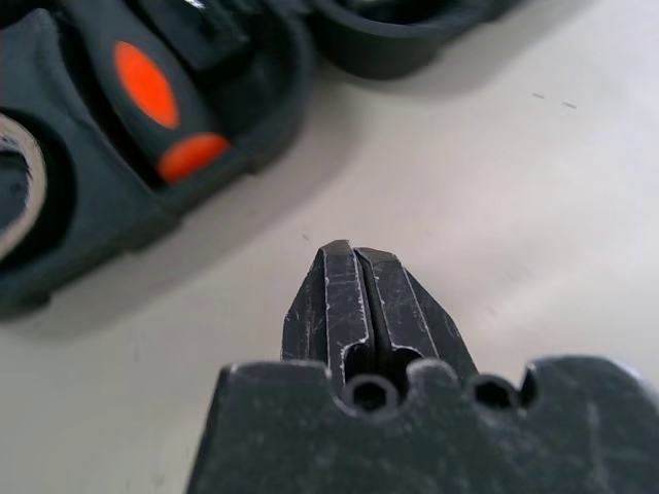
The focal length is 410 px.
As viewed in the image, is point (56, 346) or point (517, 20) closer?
point (56, 346)

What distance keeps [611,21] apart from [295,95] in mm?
130

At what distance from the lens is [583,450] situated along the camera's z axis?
4.4 centimetres

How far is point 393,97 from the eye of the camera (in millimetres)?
142

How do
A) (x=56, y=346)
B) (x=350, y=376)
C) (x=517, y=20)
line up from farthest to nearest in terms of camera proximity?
(x=517, y=20), (x=56, y=346), (x=350, y=376)

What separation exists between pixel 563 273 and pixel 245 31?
0.13 m

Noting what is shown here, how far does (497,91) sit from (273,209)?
0.295ft

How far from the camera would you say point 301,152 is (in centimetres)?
13.7

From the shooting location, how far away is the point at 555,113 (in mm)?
143

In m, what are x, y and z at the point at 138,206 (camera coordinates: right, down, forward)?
(-0.051, -0.011, 0.111)

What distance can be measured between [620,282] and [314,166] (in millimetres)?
104

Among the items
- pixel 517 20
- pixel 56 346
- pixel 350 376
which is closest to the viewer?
pixel 350 376

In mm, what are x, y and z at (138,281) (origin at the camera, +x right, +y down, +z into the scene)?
(-58, 11, 125)

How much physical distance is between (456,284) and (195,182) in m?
0.08

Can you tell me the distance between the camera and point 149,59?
0.13 meters

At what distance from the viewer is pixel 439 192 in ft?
0.44

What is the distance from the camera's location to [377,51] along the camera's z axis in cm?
13.2

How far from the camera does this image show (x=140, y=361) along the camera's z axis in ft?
0.39

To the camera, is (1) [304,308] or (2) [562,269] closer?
(1) [304,308]

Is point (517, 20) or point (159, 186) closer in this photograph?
point (159, 186)

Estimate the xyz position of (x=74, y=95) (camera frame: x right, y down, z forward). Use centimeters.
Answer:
(-7.5, -4.5, 12.0)

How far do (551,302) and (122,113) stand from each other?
0.468 ft

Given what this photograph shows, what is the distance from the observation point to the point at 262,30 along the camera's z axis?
0.422ft
